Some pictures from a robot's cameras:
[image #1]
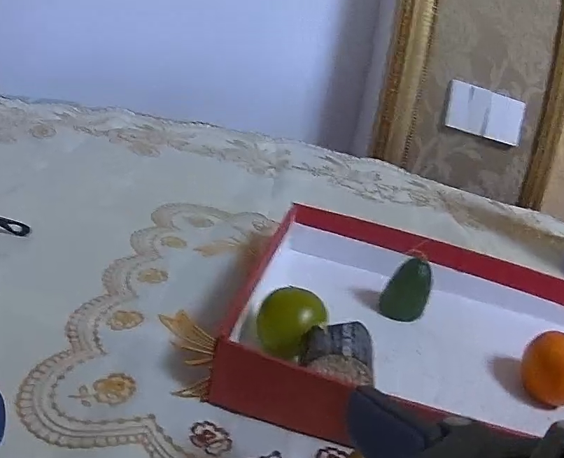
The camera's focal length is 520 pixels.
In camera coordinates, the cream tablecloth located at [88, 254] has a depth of 309mm.
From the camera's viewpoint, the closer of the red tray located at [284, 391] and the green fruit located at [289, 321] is the red tray.
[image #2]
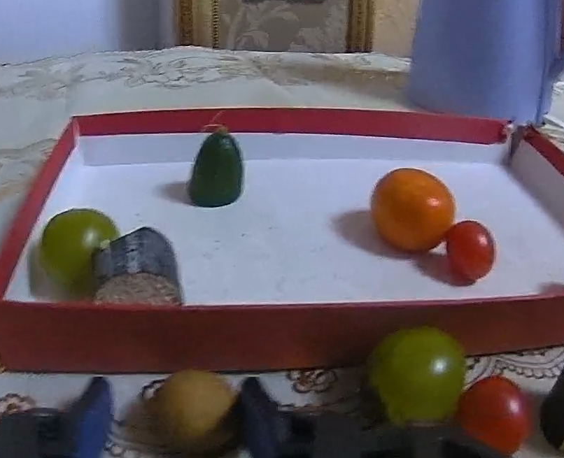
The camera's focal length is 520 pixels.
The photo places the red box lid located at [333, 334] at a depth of 173mm.
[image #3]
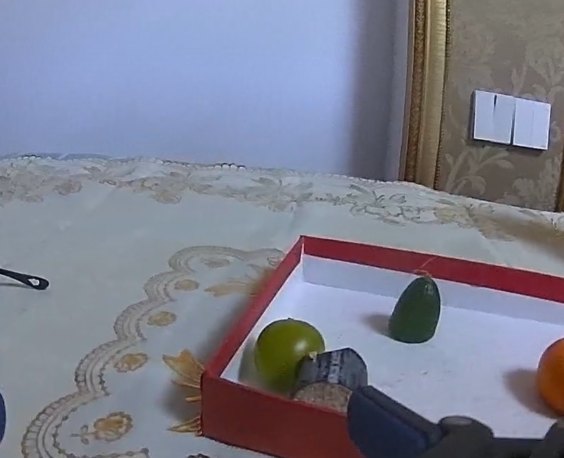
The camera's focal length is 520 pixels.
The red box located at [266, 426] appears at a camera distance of 202mm.
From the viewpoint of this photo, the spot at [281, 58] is 957mm away.
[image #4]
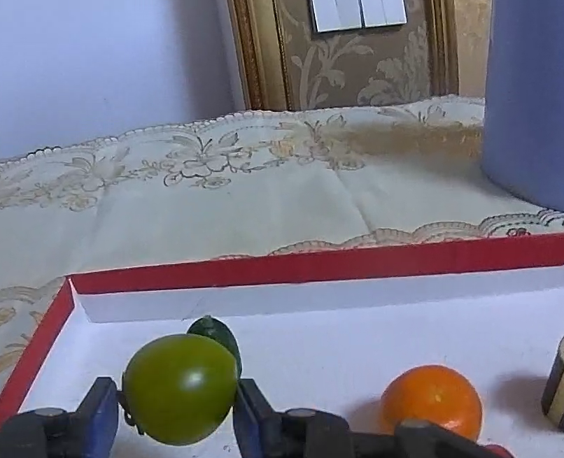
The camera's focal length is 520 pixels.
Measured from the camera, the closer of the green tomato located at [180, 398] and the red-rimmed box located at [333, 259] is the green tomato.
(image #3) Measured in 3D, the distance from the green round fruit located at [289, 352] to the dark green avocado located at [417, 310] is 97mm.
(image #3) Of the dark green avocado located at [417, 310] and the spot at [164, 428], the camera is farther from the dark green avocado located at [417, 310].
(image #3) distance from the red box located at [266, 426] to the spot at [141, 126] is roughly 865mm
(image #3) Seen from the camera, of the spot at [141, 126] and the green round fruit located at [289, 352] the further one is the spot at [141, 126].
